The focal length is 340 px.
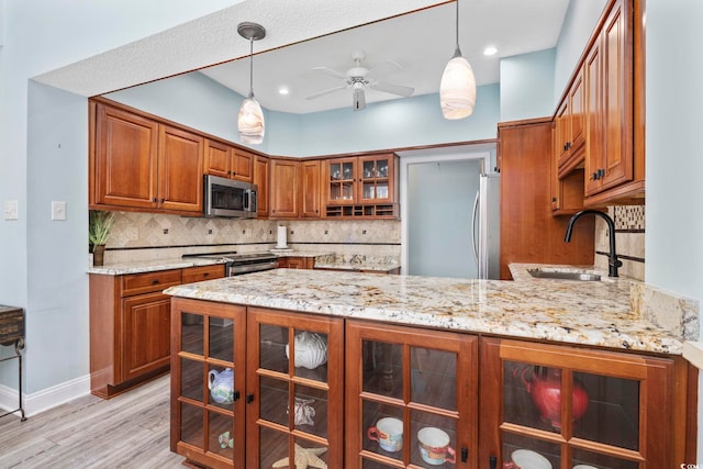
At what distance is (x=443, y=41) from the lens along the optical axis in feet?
9.34

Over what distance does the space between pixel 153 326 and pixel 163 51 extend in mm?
1944

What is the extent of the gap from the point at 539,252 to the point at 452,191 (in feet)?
8.99

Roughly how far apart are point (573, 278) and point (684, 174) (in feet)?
5.64

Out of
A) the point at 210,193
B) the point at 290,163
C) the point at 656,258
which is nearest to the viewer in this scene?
the point at 656,258

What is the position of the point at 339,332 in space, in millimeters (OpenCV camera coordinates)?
(-40, 340, 1179)

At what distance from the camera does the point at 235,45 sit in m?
1.83

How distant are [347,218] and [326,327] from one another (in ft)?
10.6

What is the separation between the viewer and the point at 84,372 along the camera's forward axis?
2477 millimetres

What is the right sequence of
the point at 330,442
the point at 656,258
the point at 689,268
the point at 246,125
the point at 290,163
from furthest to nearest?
the point at 290,163 → the point at 246,125 → the point at 330,442 → the point at 656,258 → the point at 689,268

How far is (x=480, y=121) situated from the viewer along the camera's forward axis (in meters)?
3.74

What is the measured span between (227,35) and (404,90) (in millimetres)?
1836

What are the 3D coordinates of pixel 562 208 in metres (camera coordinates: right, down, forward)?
(1.53, -0.19, 2.45)

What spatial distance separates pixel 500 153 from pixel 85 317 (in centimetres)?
354

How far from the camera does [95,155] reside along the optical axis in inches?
99.4

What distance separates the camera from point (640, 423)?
851 millimetres

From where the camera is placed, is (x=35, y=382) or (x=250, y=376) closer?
(x=250, y=376)

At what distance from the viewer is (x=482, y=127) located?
374 centimetres

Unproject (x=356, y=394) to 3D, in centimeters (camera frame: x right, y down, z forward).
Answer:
(2, 55, 116)

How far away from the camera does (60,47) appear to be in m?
2.06

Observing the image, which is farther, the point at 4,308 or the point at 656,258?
the point at 4,308

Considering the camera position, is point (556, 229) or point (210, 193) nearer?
point (556, 229)

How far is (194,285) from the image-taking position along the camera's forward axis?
1.56 metres
